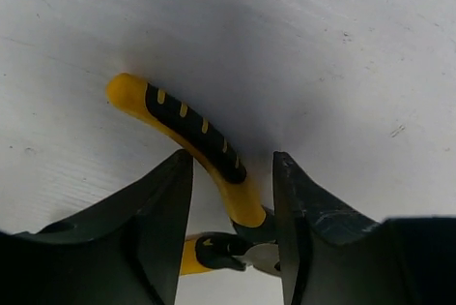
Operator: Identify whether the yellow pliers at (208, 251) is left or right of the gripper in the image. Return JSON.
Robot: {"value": "left"}
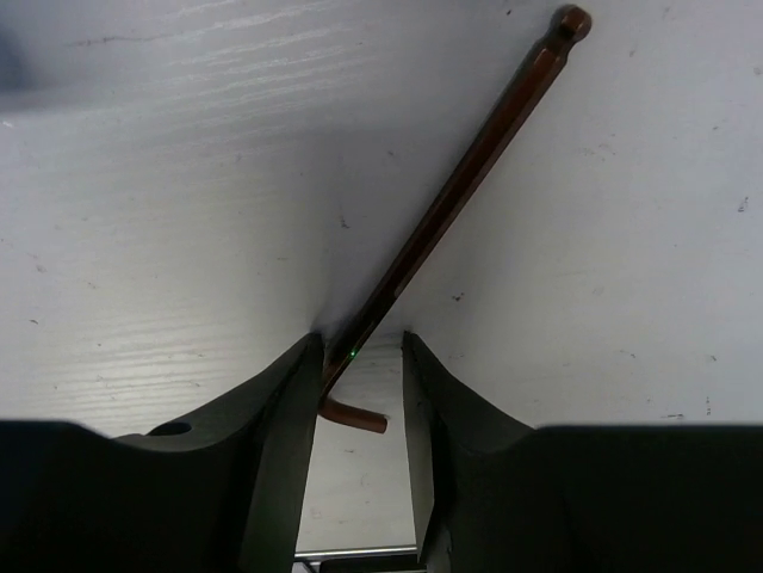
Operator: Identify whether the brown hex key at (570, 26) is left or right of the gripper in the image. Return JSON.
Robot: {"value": "right"}
